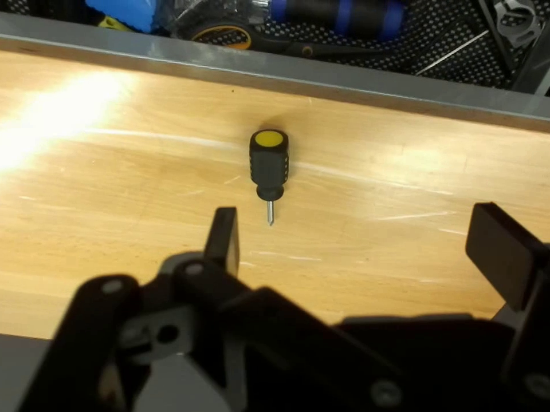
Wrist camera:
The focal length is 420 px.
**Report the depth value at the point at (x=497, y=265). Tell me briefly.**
Looks like 14 centimeters.

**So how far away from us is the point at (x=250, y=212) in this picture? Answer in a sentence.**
The point at (x=250, y=212) sits about 39 centimeters away.

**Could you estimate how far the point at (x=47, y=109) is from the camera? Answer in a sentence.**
The camera is 34 centimeters from the point at (x=47, y=109).

